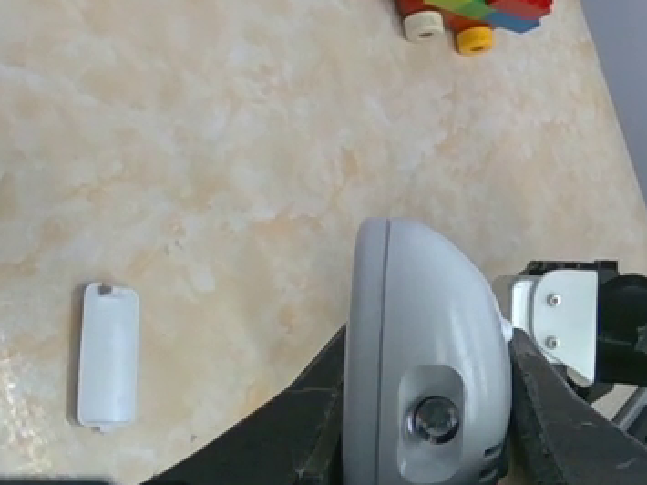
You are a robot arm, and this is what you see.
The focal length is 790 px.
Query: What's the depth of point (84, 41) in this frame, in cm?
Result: 38.1 centimeters from the camera.
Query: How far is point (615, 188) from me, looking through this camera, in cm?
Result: Close to 75.5 centimeters.
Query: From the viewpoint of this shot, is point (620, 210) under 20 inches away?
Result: No
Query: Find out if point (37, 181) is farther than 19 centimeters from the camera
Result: Yes
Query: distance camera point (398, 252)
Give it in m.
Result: Approximately 0.093 meters.
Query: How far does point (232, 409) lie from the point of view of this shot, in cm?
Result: 39.4 centimeters.
